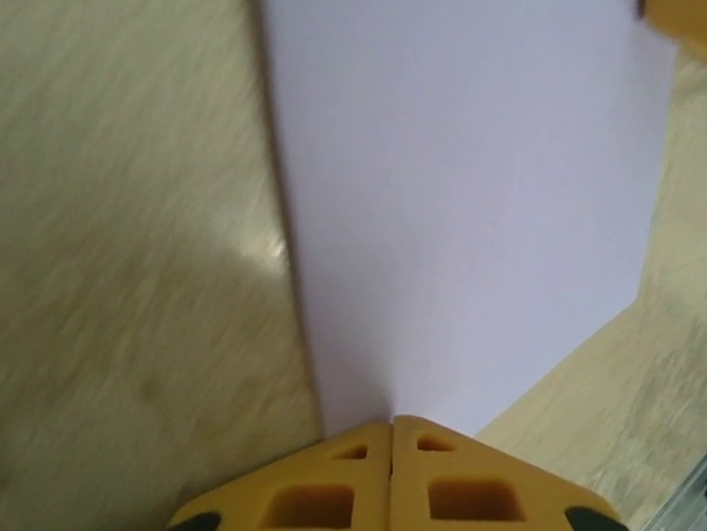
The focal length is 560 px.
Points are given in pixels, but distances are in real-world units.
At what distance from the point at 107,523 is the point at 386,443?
37mm

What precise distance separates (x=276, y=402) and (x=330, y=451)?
12 mm

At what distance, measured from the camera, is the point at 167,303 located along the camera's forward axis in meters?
0.060

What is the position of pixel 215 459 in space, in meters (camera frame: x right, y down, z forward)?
(-0.018, 0.025, 0.073)

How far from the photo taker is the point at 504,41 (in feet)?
0.254

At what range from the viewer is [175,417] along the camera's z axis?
6.7cm

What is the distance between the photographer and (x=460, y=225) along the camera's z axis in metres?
0.087

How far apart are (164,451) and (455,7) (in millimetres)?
66

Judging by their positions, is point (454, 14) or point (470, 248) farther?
point (470, 248)

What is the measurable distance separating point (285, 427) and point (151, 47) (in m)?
0.052

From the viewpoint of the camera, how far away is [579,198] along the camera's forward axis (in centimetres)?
10.8

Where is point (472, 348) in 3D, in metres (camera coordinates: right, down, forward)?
(0.022, 0.015, 0.103)

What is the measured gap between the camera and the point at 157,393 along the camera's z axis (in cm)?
6.4

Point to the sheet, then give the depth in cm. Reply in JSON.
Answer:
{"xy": [460, 160], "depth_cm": 8.1}

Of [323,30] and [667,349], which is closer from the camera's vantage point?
[323,30]

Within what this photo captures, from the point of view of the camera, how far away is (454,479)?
0.236 feet

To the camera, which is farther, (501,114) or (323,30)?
(501,114)

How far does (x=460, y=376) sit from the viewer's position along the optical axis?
104mm
